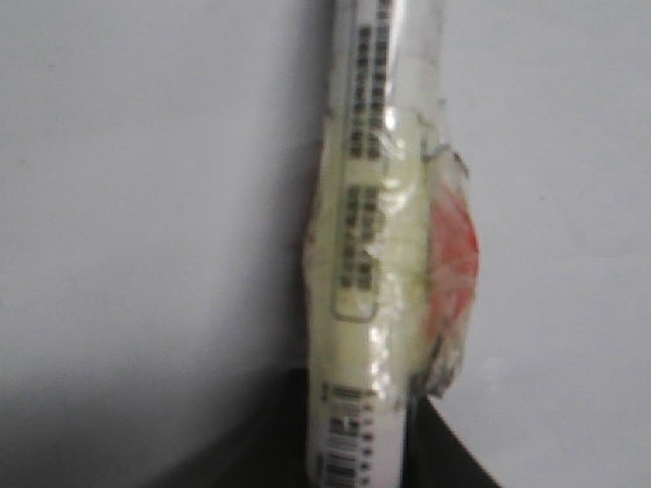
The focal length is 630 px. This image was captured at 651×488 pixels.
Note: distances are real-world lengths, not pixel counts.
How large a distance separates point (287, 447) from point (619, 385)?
90mm

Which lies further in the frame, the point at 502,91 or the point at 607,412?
the point at 607,412

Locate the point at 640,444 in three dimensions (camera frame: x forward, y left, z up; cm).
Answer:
(15.0, -7.6, -4.8)

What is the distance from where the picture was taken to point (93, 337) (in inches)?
4.07

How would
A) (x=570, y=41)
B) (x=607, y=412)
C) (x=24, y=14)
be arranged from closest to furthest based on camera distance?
(x=24, y=14)
(x=570, y=41)
(x=607, y=412)

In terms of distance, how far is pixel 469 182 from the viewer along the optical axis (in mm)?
110

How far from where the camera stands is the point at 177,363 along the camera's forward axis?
0.356ft

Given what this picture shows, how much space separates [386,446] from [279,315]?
3.3 cm

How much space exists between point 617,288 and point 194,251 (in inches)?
3.41

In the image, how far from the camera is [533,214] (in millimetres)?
117

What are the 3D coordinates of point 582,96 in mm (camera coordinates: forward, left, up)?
(110, -46, 26)

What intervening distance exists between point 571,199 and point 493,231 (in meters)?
0.017

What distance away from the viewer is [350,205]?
8.5 centimetres

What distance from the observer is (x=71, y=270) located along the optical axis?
0.099m

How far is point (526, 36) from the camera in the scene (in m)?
0.104

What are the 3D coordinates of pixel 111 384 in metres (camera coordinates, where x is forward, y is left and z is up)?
(0.107, 0.036, -0.023)

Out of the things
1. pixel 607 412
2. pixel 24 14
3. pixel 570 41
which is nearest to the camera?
pixel 24 14

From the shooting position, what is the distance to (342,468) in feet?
0.275

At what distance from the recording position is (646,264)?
0.423ft

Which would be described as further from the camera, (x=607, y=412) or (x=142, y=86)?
(x=607, y=412)

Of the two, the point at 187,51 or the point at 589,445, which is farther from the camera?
the point at 589,445

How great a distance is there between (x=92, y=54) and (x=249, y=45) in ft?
0.070

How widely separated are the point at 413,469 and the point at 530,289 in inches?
2.15
